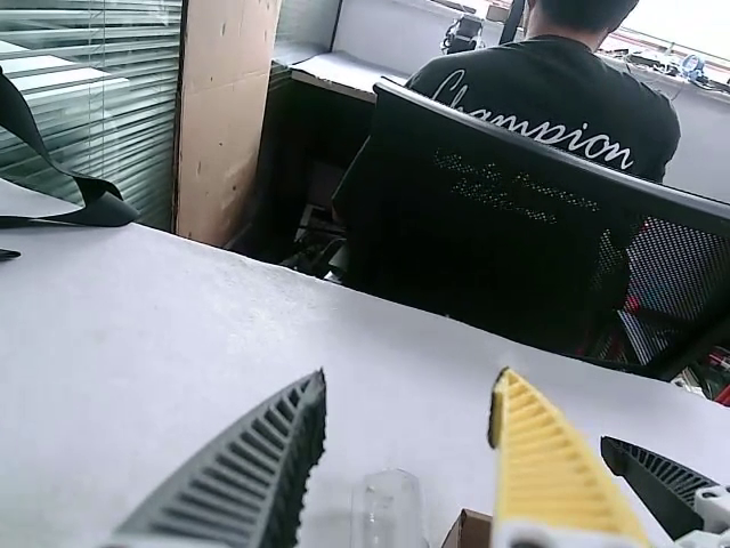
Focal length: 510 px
> Report the depth value at point (371, 244).
A. 36.7 in B. 25.1 in
B.
> How far away from the viewer does point (297, 218) sit?
A. 41.5 in B. 73.4 in
B.
> Distance from camera to point (637, 195): does it exceed 40 in?
A. No B. Yes
A.
> Hey, which is nearer the camera, point (418, 322) or point (26, 325)?
A. point (418, 322) B. point (26, 325)
B.
